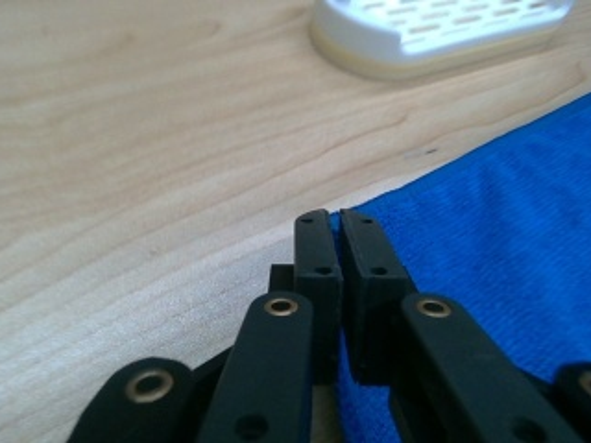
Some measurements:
- lens-to-surface at column 359, row 209 distance: 14.4 centimeters.
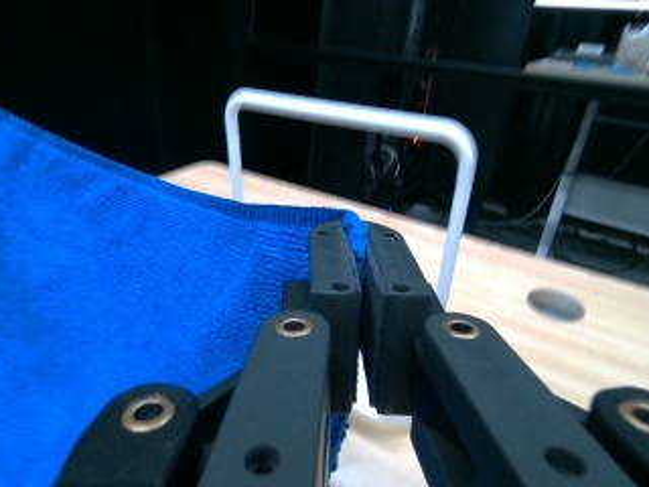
- lens-to-surface at column 538, row 276 distance: 45.8 centimeters.
